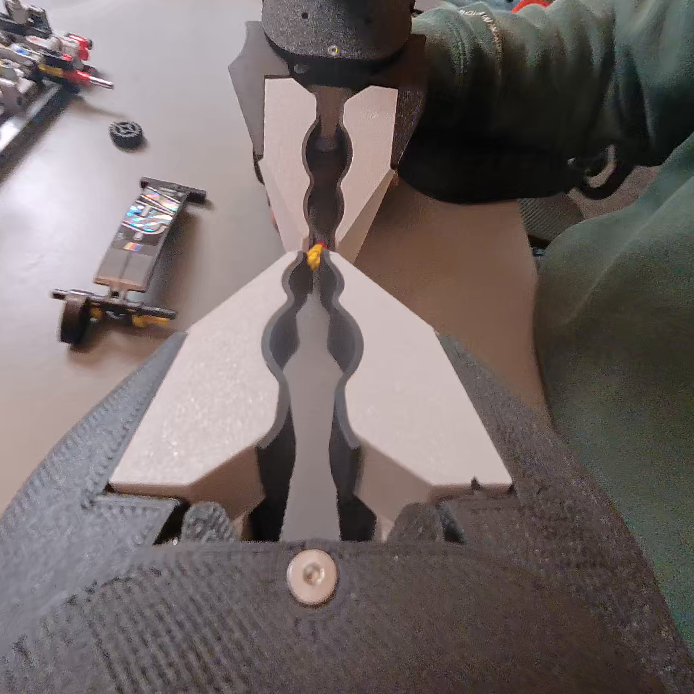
Along the camera's viewing axis, pixel (643, 489) is 8.2 inches out.
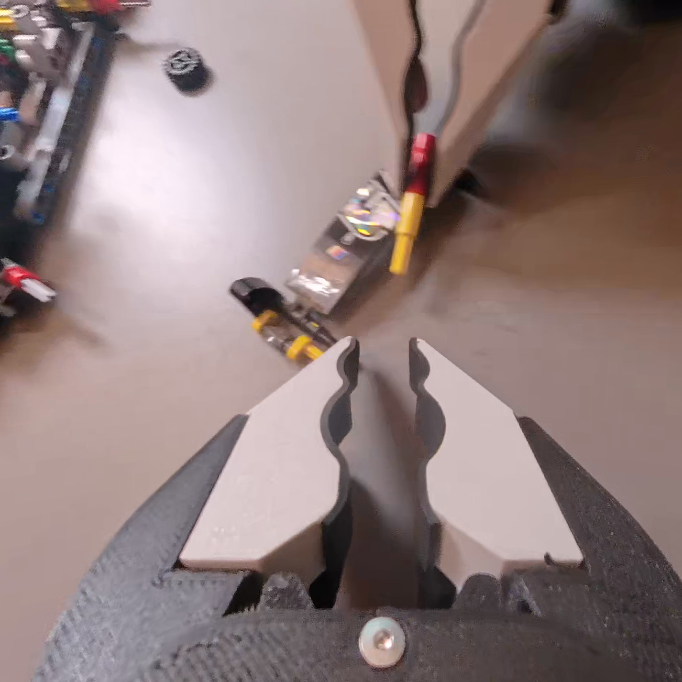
Along the camera's viewing axis, pixel (254, 367) is 6.6 inches out.
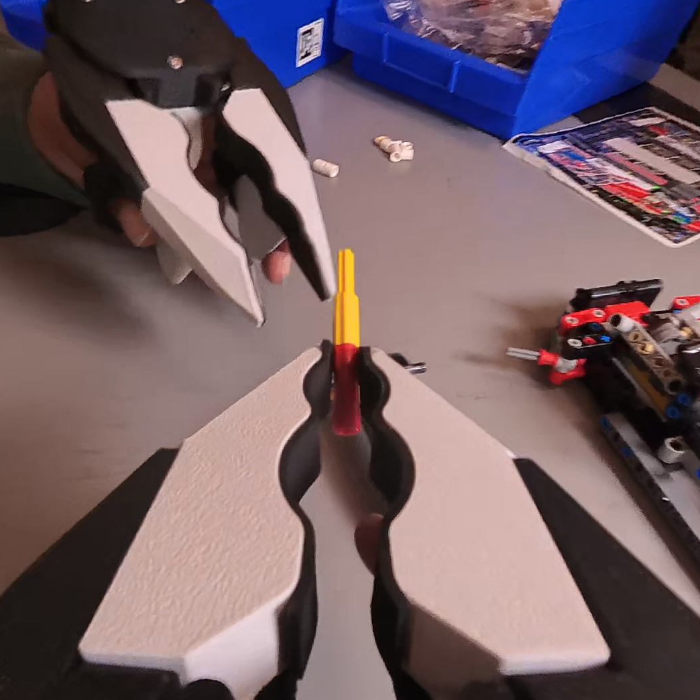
Along the camera's viewing axis, pixel (333, 182) is 15.5 inches out.
